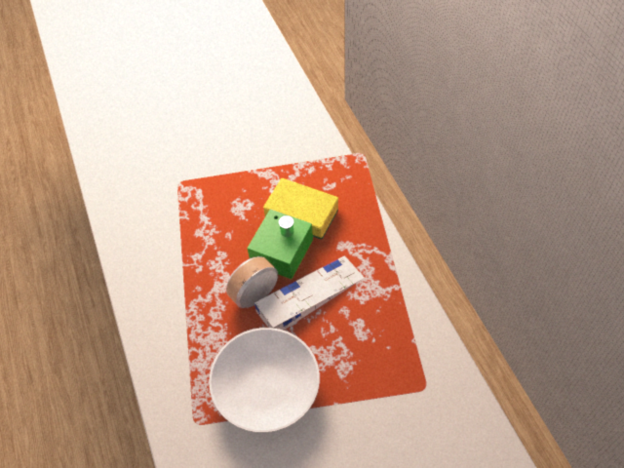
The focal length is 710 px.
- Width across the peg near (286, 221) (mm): 23
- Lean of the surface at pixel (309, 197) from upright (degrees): 90
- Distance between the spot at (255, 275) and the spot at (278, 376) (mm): 160
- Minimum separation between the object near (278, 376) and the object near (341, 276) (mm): 12
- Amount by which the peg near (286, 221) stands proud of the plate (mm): 28
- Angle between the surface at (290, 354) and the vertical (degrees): 47
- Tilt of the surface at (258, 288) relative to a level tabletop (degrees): 90
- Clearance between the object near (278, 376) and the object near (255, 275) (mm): 51
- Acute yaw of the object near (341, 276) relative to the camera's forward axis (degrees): 57
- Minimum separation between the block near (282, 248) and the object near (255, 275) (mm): 8
